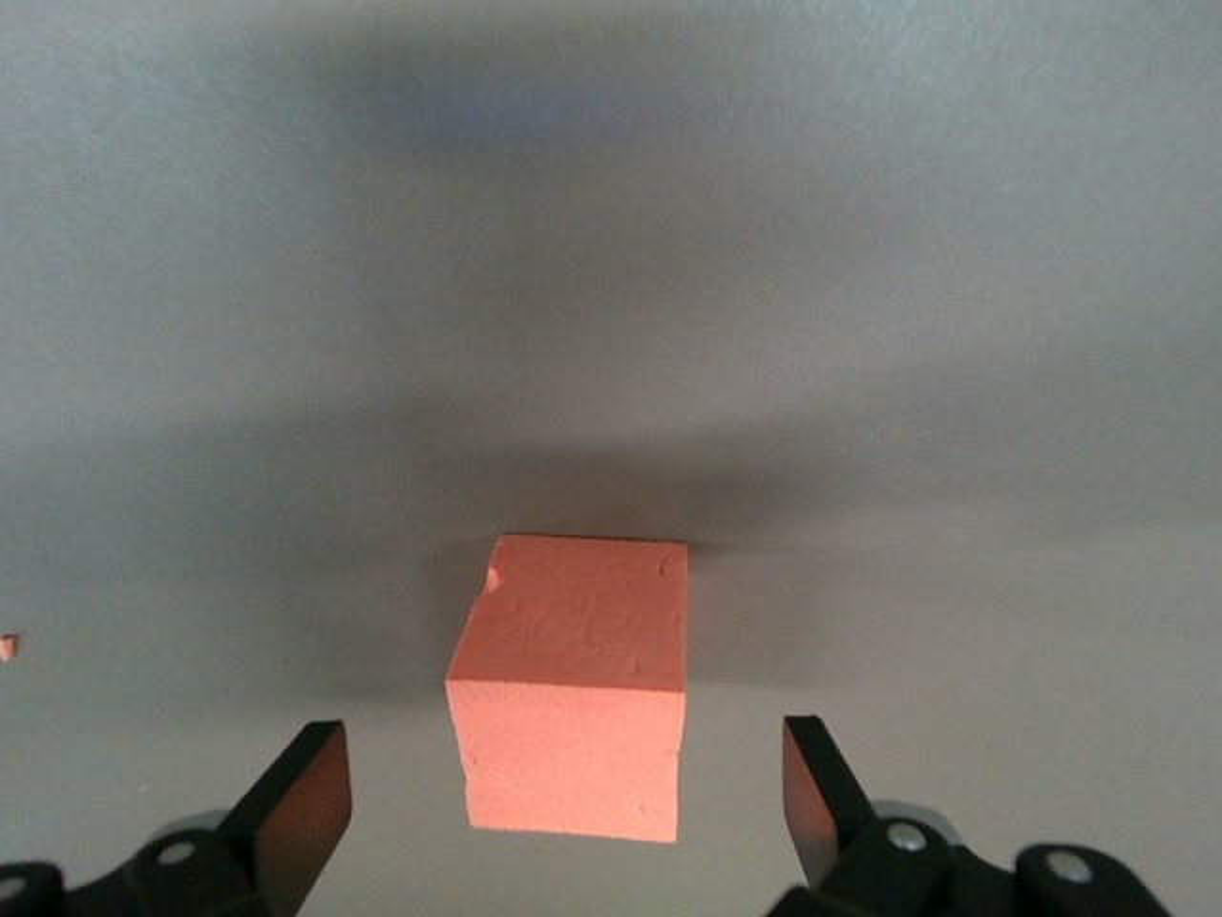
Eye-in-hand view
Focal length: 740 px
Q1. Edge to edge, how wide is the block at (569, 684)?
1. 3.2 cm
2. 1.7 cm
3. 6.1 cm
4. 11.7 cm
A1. 3. 6.1 cm

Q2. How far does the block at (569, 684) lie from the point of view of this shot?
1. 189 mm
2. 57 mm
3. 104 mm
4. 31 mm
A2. 1. 189 mm

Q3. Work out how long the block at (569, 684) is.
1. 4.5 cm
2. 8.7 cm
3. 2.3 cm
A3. 2. 8.7 cm

